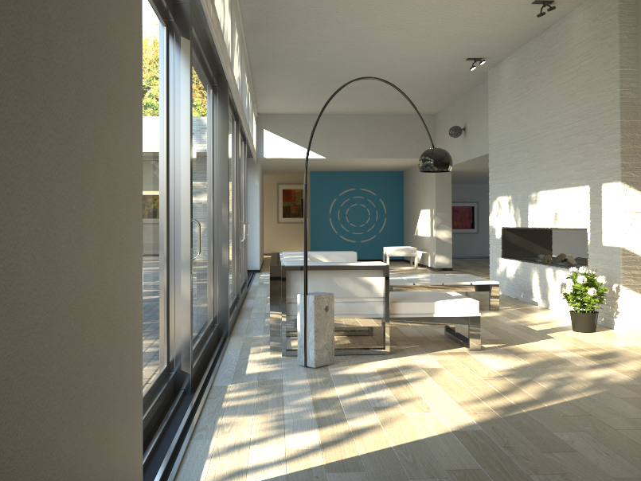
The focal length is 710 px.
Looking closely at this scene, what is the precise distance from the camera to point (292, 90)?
11106mm

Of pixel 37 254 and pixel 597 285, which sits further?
pixel 597 285

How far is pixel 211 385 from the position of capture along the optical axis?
4.15 meters

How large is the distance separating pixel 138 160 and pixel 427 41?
262 inches

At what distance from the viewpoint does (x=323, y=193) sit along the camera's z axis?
17055 millimetres

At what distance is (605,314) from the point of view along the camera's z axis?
6.37 metres

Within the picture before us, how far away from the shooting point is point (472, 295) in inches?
363

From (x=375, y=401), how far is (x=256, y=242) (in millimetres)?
9922

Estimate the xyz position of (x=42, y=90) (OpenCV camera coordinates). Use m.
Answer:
(-0.47, -0.25, 1.18)

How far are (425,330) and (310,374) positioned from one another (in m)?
2.01

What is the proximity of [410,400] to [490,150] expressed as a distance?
21.4 ft

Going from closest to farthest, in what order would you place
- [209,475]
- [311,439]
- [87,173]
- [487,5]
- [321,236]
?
[87,173]
[209,475]
[311,439]
[487,5]
[321,236]

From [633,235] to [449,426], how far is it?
3.57m

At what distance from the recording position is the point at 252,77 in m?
10.1

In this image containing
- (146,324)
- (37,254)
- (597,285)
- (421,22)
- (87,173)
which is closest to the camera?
(37,254)

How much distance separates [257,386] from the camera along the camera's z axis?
4.14 metres

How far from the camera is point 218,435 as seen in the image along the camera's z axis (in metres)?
3.20

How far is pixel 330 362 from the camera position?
474 centimetres

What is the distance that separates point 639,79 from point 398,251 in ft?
27.9

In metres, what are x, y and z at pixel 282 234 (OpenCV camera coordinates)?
(-1.13, -0.18, 20.84)

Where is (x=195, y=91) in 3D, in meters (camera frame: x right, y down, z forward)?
(-0.82, -0.98, 4.62)

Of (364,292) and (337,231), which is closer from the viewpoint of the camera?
(364,292)

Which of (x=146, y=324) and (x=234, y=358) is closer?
(x=146, y=324)
